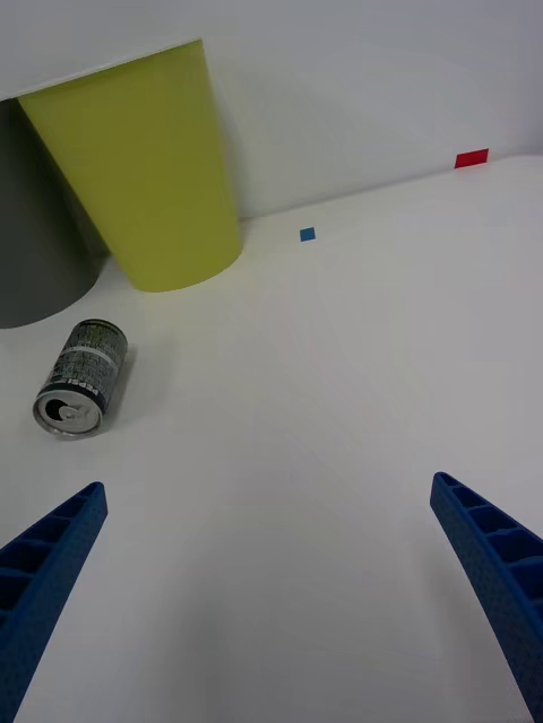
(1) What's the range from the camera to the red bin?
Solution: Not in view
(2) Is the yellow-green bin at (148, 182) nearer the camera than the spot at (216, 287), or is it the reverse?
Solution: The yellow-green bin at (148, 182)
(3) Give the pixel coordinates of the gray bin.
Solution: (34, 237)
